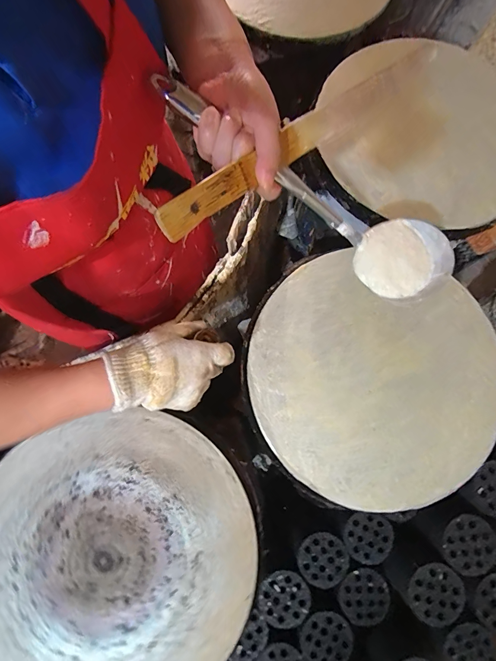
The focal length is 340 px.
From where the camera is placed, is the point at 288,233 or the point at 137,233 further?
the point at 288,233

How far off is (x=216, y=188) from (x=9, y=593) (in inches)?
21.83

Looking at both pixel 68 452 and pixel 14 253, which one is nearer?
pixel 14 253

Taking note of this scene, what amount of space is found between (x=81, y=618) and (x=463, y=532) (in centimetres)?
62.9

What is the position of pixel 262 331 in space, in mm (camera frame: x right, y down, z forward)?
(21, 2, 512)

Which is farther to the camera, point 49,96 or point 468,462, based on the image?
point 468,462

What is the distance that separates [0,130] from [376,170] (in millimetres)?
545

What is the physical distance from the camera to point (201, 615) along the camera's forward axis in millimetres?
437

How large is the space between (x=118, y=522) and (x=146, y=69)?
0.505 metres

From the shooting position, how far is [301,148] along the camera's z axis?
318 millimetres

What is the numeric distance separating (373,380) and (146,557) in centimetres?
39.0

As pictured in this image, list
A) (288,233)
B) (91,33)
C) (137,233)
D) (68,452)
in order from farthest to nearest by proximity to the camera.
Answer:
(288,233) → (68,452) → (137,233) → (91,33)

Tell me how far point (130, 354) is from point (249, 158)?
225mm

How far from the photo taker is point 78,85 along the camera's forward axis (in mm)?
226

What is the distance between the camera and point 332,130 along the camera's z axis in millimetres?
345

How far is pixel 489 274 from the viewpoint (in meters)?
1.595

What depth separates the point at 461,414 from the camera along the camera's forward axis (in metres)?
0.491

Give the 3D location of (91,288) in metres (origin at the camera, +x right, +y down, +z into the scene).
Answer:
(-0.202, -0.055, 0.441)

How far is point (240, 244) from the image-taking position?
666 millimetres

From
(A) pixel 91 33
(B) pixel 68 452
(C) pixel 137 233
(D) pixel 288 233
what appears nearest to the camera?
(A) pixel 91 33

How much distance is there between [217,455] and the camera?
478 millimetres

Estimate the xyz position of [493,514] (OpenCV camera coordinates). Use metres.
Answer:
(0.447, 0.336, 0.620)

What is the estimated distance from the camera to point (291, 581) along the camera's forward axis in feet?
2.178
